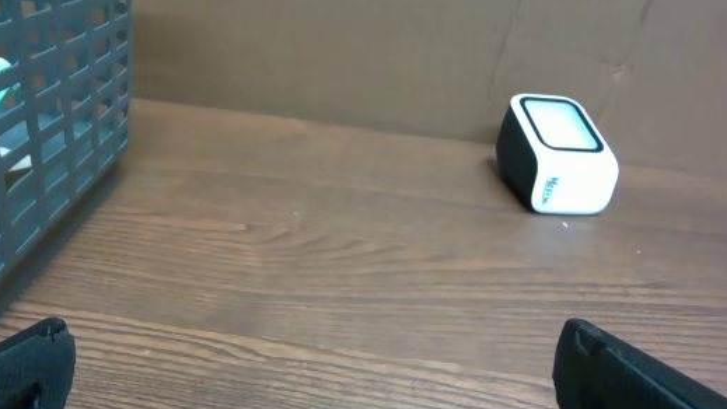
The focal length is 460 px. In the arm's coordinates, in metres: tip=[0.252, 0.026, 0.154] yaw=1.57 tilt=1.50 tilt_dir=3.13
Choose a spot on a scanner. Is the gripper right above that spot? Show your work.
Scanner: at (558, 156)
Going straight down, the gripper lands: below the image
Offset right in the image ≈ 0.262 m
Offset up in the image ≈ 0.338 m
Image right, in the arm's axes = (cos(yaw), sin(yaw)) = (cos(1.57), sin(1.57)) = (0.001, 1.000)
Image up, in the arm's axes = (-sin(yaw), cos(yaw)) = (-1.000, 0.001)
Move = offset right × image right + offset up × image up = 0.262 × (0.001, 1.000) + 0.338 × (-1.000, 0.001) = (-0.338, 0.262) m
Goal = tip + move = (0.252, 0.026) + (-0.338, 0.262) = (-0.086, 0.288) m
Length of the move = √((-0.338)² + 0.262²) = 0.428 m
Lined up (within 0.02 m)? 0.428 ≥ 0.02, so no
